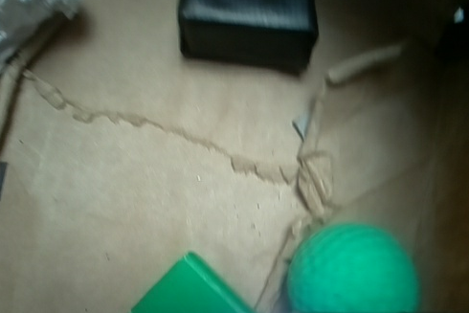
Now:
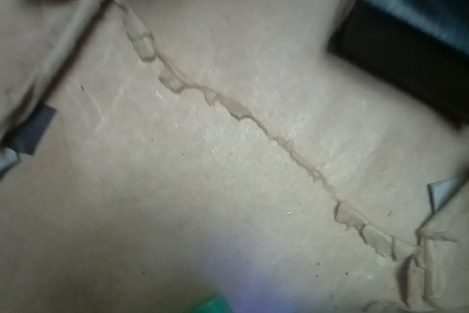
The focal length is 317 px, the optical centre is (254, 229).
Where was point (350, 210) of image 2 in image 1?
[242, 159]
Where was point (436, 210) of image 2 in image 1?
[304, 137]
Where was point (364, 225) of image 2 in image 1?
[255, 166]
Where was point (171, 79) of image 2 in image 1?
[82, 115]
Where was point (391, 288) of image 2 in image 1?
[295, 204]
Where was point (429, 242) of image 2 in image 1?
[308, 162]
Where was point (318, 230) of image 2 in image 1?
[225, 182]
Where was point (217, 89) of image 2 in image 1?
[116, 110]
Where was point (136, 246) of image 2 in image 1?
[96, 239]
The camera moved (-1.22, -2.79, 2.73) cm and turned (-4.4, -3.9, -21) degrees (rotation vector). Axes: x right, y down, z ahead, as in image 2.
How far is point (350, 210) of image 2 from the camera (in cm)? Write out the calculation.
Match in image 1: (242, 159)
Lens distortion: small
Without the rotation = (242, 159) rotated by (4.4, 3.9, 21) degrees = (294, 138)
Shift in y = 138 − 210 = -72 px
Pixels from centre = 138 − 229 = -91 px
Depth = (focal length × move down − pixels from centre × move ahead) ÷ shift = (317 × (-2.79) − (-91) × 2.73) ÷ (-72) = (-884.43 − (-248.43)) ÷ (-72) = -636 ÷ (-72) = 8.8 cm
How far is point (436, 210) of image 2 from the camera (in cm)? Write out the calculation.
Match in image 1: (304, 137)
Lens distortion: too large to triangulate
Depth by eye ≈ 9.0 cm
